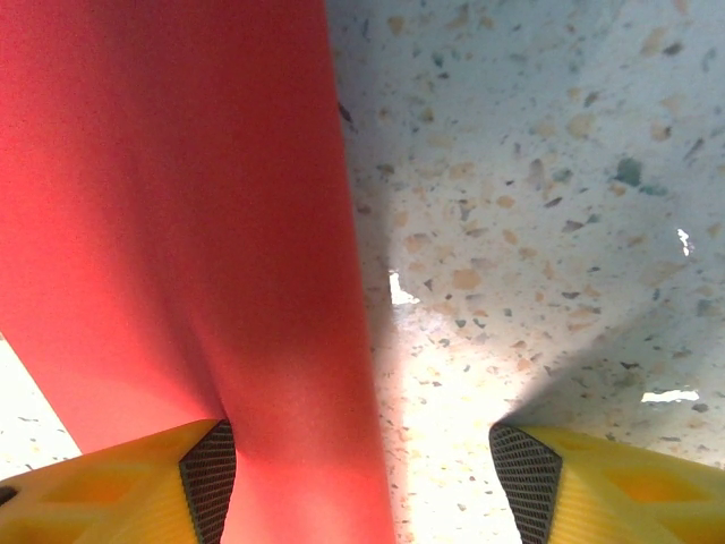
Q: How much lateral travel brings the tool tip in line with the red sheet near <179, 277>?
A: left by 3.5 cm
